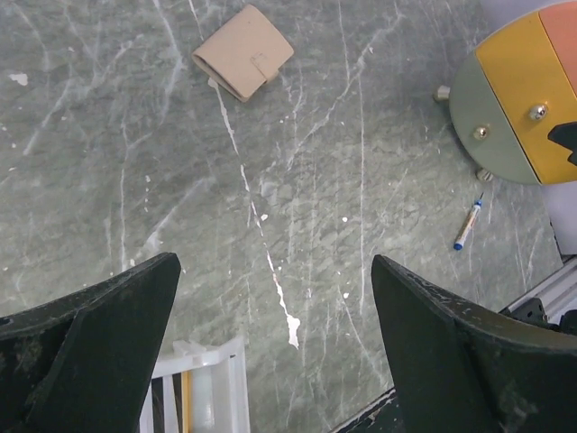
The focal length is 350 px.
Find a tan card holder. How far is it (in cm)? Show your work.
Location: (243, 56)
Endpoints: (220, 28), (269, 81)
Apparent span = sqrt((269 - 220)^2 + (81 - 28)^2) = 72 px
Real span: about 7.8 cm
Depth = focal length * real span / apparent span = 350 * 7.8 / 72 = 37.9 cm
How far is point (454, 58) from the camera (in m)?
0.621
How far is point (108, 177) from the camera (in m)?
0.331
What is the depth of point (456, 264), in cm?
54.0
